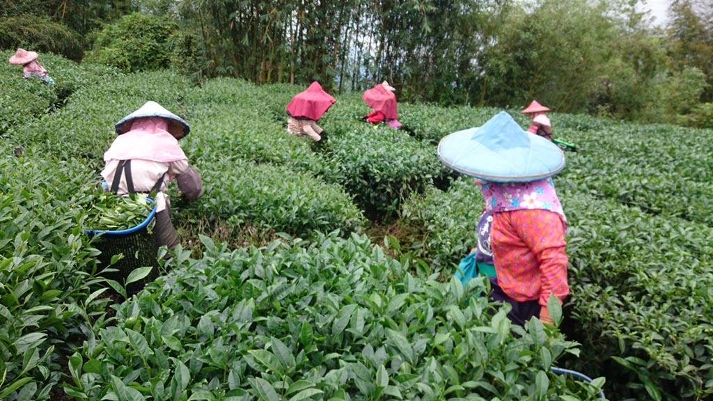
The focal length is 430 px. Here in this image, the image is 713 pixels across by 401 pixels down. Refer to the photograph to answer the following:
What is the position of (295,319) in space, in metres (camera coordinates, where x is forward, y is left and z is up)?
(1.40, 0.20, -0.39)

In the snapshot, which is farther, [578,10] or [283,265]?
[578,10]

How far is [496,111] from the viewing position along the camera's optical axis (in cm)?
1012

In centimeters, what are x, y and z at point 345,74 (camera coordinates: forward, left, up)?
(1134, 30, 329)

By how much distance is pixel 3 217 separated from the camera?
1.79 meters

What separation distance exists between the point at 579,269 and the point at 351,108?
18.0 ft

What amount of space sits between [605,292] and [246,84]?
8103mm

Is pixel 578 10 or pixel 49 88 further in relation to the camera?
pixel 578 10

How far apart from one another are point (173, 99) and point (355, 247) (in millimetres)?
5584

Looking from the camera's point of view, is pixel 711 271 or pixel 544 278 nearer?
pixel 544 278

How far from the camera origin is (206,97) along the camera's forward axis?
6.94 metres

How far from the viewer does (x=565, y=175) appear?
14.6ft

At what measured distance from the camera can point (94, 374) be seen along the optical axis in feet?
3.92

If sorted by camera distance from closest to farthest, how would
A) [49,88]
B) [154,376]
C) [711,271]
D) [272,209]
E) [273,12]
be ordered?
1. [154,376]
2. [711,271]
3. [272,209]
4. [49,88]
5. [273,12]

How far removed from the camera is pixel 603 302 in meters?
2.18

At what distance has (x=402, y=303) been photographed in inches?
57.6

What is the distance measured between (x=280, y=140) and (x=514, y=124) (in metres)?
3.06

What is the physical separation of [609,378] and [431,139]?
4.46m

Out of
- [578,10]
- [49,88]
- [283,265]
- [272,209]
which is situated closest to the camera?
[283,265]

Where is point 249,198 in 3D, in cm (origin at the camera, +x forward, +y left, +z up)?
(299, 74, 2)

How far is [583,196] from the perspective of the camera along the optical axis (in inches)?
137

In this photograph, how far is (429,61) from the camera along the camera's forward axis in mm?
11859

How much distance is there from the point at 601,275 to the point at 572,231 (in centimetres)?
31
